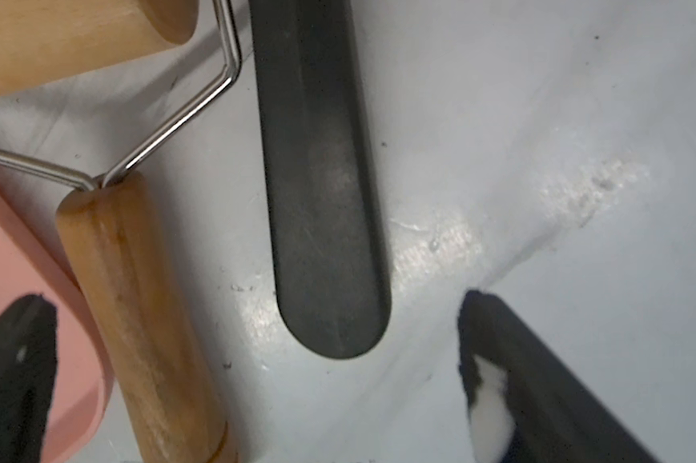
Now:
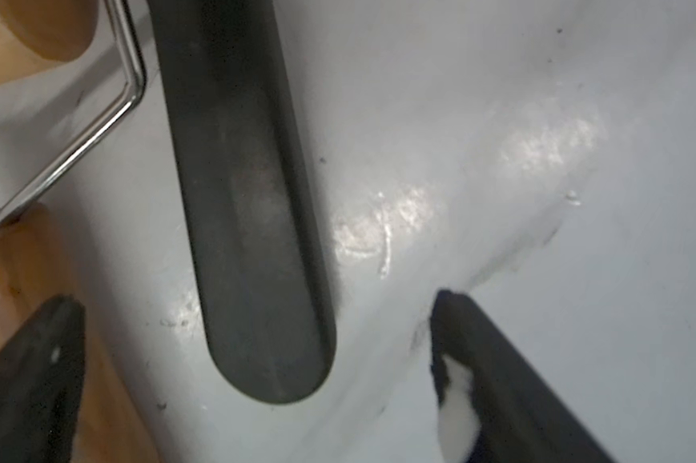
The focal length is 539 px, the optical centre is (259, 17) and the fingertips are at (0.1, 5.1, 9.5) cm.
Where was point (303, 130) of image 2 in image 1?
[369, 116]
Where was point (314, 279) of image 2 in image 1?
[375, 244]
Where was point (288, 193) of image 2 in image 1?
[358, 165]
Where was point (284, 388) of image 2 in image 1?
[344, 343]
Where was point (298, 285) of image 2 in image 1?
[362, 249]
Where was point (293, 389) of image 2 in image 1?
[352, 345]
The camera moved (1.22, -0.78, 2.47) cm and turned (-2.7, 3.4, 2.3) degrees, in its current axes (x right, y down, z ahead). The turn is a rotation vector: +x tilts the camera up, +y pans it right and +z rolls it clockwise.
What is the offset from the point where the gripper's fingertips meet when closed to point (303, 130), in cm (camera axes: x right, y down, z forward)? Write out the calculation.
In image 1: (369, 116)
Lens distortion: small
Corrected for the turn = (369, 116) rotated by (2.7, -3.4, -2.3) degrees = (339, 85)
Parallax in y = 85 - 130 = -45 px
Pixels from centre = 85 - 17 = 68 px
Depth = (focal length · move down - pixels from centre · move ahead) / parallax = (539 · (-0.78) - 68 · 2.47) / (-45) = (-420.42 - 167.96) / (-45) = -588.38 / (-45) = 13.1 cm
Right of the camera = (x - centre x) · depth / focal length = (303 - 259) · 13.1 / 539 = 1.1 cm
Down from the camera = (y - centre y) · depth / focal length = (130 - 17) · 13.1 / 539 = 2.7 cm
From the fingertips = (right, down, depth) - fingertips = (1.1, 2.7, 13.1) - (0.1, 5.1, 9.5) = (1.0, -2.4, 3.6) cm
Is that point where the fingertips would close? no
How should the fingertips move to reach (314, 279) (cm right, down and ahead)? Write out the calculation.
In image 1: (375, 244)
Lens distortion: small
Corrected for the turn = (375, 244) rotated by (2.7, -3.4, -2.3) degrees = (348, 208)
Parallax in y = 208 - 279 = -71 px
Pixels from centre = 208 - 17 = 191 px
Depth = (focal length · move down - pixels from centre · move ahead) / parallax = (539 · (-0.78) - 191 · 2.47) / (-71) = (-420.42 - 471.77) / (-71) = -892.19 / (-71) = 12.6 cm
Right of the camera ≈ 1.3 cm
Down from the camera ≈ 5.7 cm
From the fingertips = (right, down, depth) - fingertips = (1.3, 5.7, 12.6) - (0.1, 5.1, 9.5) = (1.2, 0.6, 3.1) cm
Is that point where the fingertips would close? no
